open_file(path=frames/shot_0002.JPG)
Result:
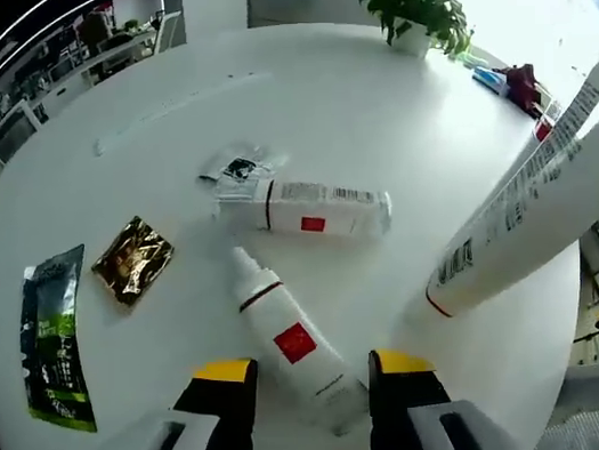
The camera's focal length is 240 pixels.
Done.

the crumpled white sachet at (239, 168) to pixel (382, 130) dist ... 0.171 meters
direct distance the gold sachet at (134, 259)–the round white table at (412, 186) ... 0.243 meters
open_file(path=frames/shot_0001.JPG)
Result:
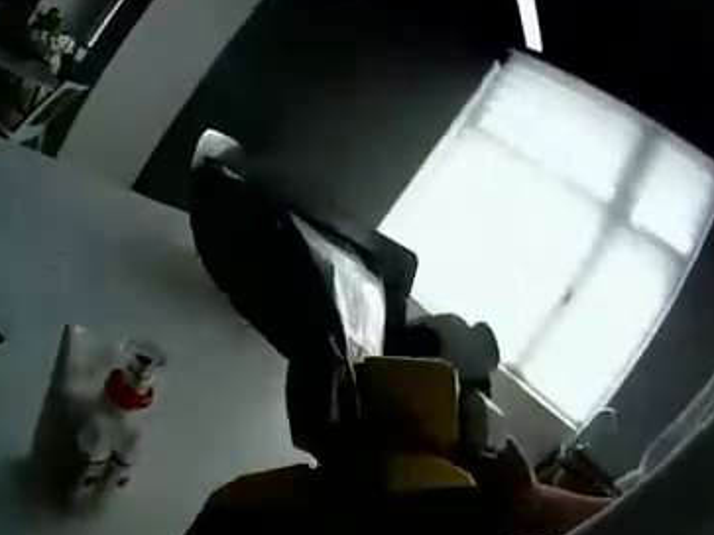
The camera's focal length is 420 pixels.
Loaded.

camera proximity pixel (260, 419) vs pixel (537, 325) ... pixel (260, 419)
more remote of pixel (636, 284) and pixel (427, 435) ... pixel (636, 284)
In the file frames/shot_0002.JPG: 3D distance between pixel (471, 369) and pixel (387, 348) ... 0.071 meters
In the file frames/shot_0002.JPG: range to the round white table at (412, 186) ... 0.205 meters
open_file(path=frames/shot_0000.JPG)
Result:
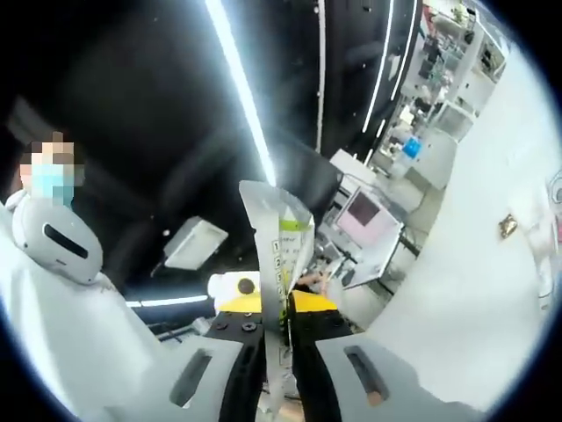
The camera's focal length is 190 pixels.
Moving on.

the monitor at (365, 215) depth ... 0.763 meters
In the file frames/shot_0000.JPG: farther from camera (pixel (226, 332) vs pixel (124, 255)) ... pixel (124, 255)
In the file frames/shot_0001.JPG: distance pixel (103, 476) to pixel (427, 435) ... 0.317 meters
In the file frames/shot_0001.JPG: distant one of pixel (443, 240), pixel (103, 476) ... pixel (443, 240)
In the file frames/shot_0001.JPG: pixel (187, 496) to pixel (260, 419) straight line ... 0.245 meters
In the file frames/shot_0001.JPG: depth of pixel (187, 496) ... 0.391 meters
